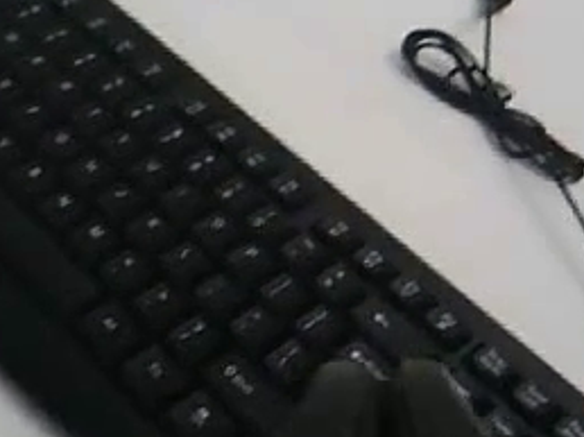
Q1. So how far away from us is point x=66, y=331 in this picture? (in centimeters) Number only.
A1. 38.4

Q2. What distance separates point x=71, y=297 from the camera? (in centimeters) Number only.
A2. 39.1

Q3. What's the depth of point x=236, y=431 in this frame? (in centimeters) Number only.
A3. 36.3

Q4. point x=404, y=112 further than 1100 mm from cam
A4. Nope.

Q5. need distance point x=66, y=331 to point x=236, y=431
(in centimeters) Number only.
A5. 6.9

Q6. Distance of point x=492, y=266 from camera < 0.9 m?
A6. Yep.

